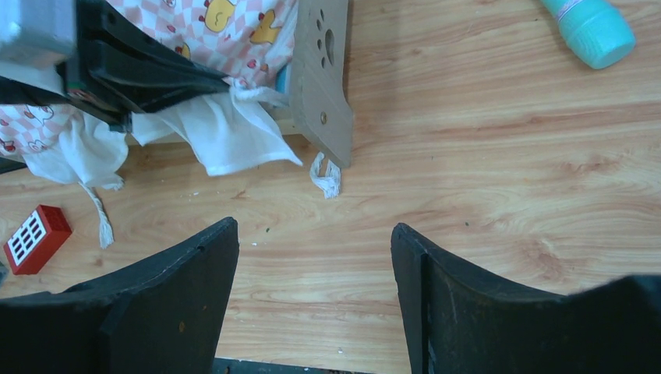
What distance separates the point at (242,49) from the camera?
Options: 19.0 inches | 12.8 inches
12.8 inches
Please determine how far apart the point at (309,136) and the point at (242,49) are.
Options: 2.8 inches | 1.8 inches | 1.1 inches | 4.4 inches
4.4 inches
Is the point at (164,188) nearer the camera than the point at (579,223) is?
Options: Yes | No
No
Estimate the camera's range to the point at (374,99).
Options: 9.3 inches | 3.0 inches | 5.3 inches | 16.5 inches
16.5 inches
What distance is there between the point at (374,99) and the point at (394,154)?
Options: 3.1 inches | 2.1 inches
3.1 inches
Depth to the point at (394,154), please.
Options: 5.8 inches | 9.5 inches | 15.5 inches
15.5 inches
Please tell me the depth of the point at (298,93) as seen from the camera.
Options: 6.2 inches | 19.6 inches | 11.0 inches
11.0 inches
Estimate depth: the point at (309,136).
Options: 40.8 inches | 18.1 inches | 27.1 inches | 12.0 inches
12.0 inches
